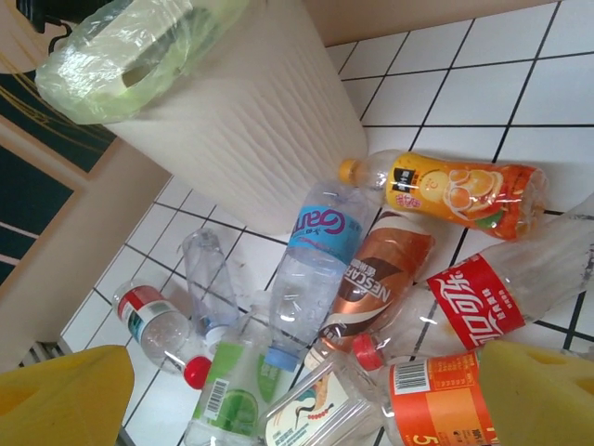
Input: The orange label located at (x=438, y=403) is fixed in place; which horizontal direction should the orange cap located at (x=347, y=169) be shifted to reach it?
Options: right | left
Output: right
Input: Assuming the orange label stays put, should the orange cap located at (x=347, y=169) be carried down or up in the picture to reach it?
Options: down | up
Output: down
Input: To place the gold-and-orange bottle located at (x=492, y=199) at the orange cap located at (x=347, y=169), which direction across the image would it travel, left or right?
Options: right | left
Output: left
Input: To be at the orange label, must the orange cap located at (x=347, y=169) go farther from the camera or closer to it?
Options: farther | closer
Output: closer
